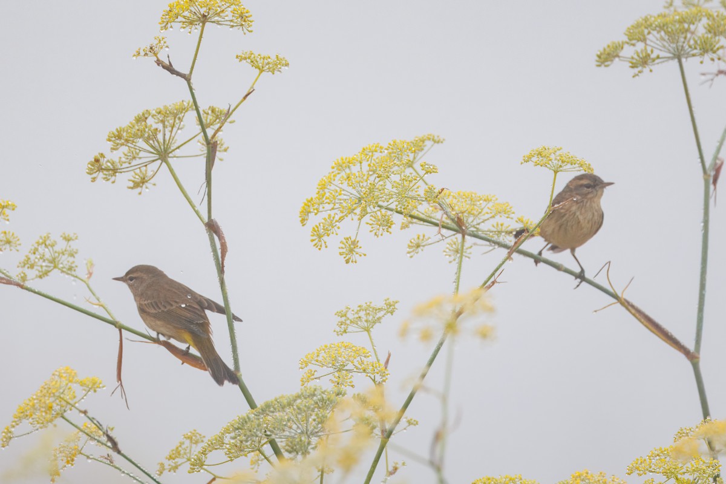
<question>Does the camera see the thin branching stalk at (215, 244) at a greater distance than the small brown bird at (177, 315)?
[A] Yes
[B] No</question>
<answer>[B] No</answer>
<question>Pixel (193, 19) or pixel (565, 235), farther from camera?
[A] pixel (565, 235)
[B] pixel (193, 19)</question>
<answer>[A] pixel (565, 235)</answer>
<question>How far is it from the thin branching stalk at (215, 244) over to the small brown bird at (177, 315)?
[A] 155 millimeters
[B] 238 millimeters</question>
<answer>[B] 238 millimeters</answer>
<question>Could you estimate how far pixel (173, 20) is from the camera?
[A] 380 millimeters
[B] 175 millimeters
[C] 825 millimeters
[D] 1788 millimeters</question>
<answer>[C] 825 millimeters</answer>
<question>Pixel (193, 19) is how far from pixel (711, 43)?
[A] 291 millimeters
[B] 883 millimeters
[C] 422 millimeters
[D] 610 millimeters</question>
<answer>[C] 422 millimeters</answer>
